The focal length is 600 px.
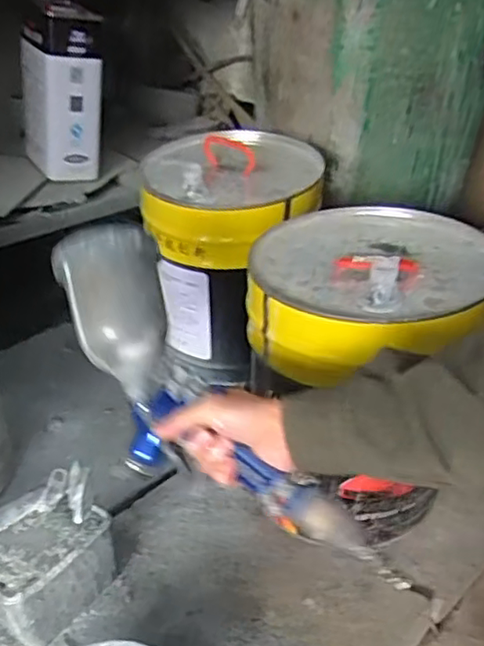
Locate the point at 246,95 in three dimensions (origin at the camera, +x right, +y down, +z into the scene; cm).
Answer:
(0.1, -47.2, 147.1)

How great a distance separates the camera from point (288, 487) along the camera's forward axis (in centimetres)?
47.5

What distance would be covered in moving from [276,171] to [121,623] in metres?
0.652

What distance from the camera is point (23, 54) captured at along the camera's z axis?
3.863 ft

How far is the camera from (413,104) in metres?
1.063

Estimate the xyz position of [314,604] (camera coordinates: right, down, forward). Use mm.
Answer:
(88, 335, 663)

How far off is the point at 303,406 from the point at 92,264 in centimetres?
23.5

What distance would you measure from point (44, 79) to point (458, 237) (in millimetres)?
766

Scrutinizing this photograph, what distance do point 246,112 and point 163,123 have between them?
0.640 feet

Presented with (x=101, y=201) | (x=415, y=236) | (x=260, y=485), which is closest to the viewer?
(x=260, y=485)

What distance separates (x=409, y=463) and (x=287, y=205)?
460 mm

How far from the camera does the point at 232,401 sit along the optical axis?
49.6 cm

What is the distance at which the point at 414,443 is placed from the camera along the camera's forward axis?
0.431m

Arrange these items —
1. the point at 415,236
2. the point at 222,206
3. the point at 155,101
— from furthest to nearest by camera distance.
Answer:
the point at 155,101, the point at 222,206, the point at 415,236

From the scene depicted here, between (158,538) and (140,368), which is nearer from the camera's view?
(140,368)

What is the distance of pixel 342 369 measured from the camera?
611 millimetres

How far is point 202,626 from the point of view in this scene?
2.071 ft

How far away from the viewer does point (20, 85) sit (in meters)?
1.263

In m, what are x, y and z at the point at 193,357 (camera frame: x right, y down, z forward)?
(-0.080, 0.061, 0.958)

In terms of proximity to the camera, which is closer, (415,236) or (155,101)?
(415,236)

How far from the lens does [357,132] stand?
1.060 meters

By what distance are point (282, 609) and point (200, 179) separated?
0.563 meters
